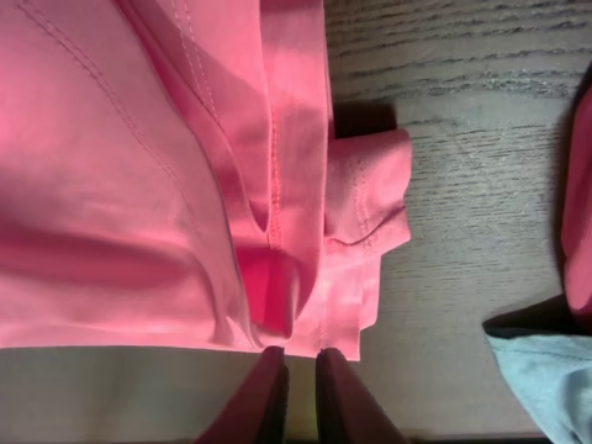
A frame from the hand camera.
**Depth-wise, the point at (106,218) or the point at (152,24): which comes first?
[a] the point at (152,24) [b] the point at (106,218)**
[a]

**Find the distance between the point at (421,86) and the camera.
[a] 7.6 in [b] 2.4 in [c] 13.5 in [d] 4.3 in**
[d]

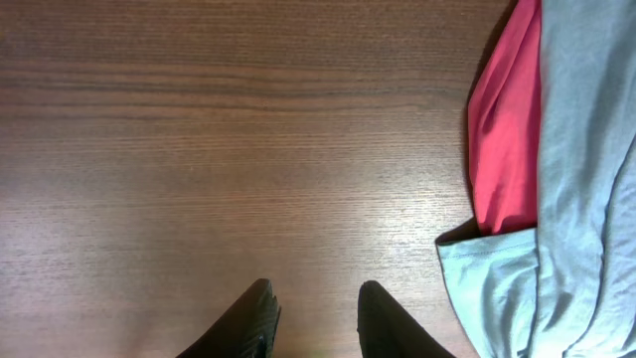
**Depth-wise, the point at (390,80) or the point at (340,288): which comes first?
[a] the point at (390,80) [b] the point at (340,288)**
[a]

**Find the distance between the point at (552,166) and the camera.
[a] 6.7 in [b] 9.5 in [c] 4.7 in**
[b]

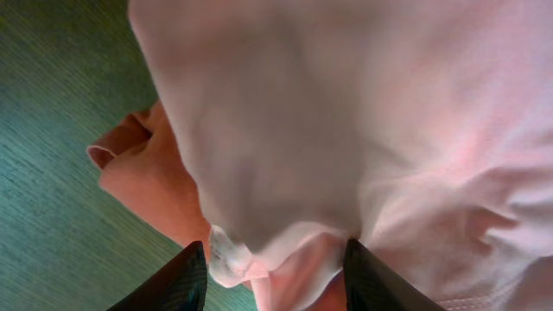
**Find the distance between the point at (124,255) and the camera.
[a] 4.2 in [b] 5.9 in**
[b]

